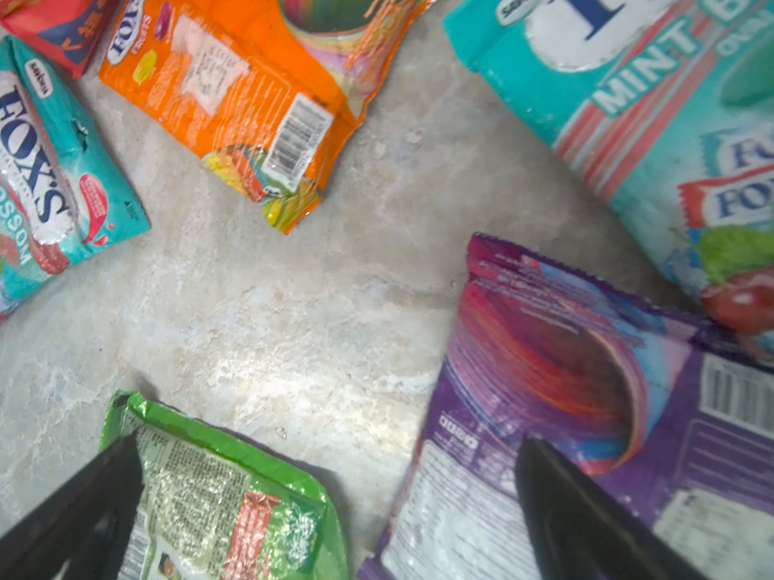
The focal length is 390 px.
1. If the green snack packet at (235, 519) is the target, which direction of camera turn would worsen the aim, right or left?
right
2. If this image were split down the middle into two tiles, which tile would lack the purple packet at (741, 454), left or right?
left
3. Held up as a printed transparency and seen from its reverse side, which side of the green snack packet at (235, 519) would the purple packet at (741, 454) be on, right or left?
left
